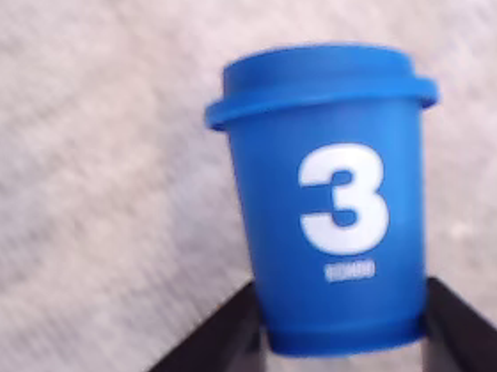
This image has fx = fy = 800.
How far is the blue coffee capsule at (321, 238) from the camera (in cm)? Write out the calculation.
True size ≈ 4.3 cm
Endpoints: (321, 45), (321, 356)
Apparent size = 356 − 45 = 311 px
Depth = focal length × true size / apparent size = 800 × 4.3 / 311 = 11.1 cm
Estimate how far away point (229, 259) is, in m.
0.162
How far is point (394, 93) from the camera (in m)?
0.110
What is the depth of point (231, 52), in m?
0.167
